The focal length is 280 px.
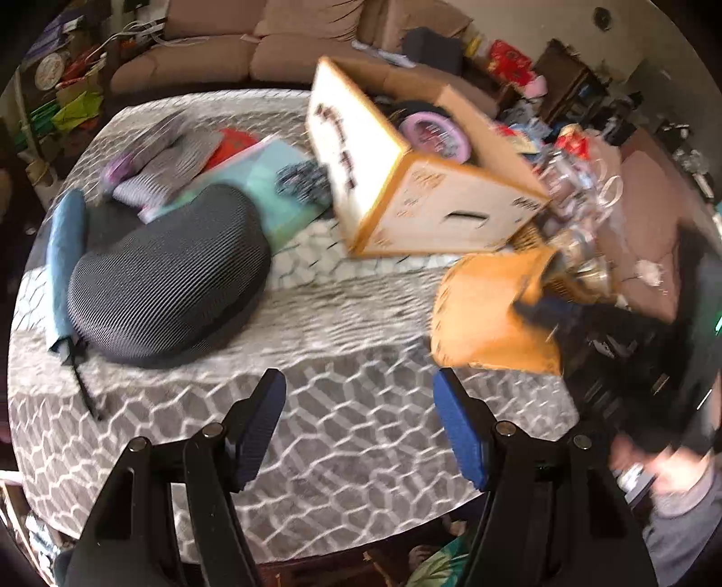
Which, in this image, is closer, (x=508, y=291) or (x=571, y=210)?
(x=508, y=291)

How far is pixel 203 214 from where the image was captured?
18.3 cm

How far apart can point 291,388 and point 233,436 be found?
19.1 centimetres

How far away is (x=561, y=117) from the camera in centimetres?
156.7

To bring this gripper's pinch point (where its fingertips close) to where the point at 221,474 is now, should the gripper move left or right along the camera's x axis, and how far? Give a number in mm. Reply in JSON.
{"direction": "left", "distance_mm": 38}

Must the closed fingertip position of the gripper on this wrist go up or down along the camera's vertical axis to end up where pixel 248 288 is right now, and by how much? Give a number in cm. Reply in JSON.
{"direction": "up", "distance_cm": 4.6}

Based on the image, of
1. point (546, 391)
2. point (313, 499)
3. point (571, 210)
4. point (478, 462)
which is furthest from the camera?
point (571, 210)

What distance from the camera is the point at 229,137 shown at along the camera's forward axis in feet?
1.21

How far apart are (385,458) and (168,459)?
0.23 metres

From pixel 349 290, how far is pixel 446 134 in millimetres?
291

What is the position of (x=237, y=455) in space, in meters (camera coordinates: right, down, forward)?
(-0.036, 0.044, 0.066)

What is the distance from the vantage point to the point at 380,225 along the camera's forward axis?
0.29 m

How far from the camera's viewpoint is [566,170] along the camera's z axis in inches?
13.92

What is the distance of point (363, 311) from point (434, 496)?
0.23 metres

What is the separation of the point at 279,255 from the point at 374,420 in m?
0.21

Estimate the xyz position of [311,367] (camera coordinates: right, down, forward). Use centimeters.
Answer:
(-4.9, 6.5, 27.0)

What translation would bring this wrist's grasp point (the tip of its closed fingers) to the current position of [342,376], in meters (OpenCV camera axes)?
(-0.018, 0.040, 0.145)

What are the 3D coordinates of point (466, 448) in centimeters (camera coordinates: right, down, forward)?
(3.4, 4.7, 7.7)

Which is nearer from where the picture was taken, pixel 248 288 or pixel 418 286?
pixel 248 288

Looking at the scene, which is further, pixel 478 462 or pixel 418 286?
pixel 418 286

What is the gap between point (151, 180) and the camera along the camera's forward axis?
24.9cm

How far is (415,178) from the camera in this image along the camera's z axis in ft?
0.78

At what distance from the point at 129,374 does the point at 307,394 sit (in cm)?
19.0

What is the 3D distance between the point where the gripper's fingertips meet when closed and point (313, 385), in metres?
0.15

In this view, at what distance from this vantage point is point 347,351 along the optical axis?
289 mm

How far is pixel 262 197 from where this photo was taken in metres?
0.33

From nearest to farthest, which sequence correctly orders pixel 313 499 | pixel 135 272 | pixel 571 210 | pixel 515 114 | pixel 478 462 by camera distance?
pixel 478 462
pixel 135 272
pixel 313 499
pixel 571 210
pixel 515 114
